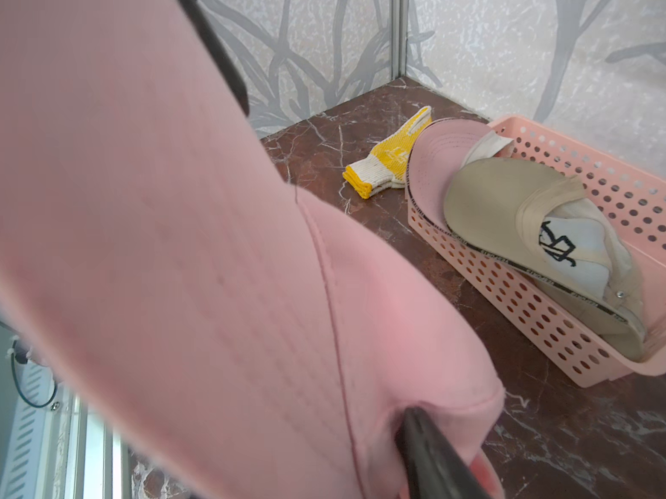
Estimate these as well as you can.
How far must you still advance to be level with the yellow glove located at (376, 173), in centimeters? 43.5 centimeters
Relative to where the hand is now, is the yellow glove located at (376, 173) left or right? right
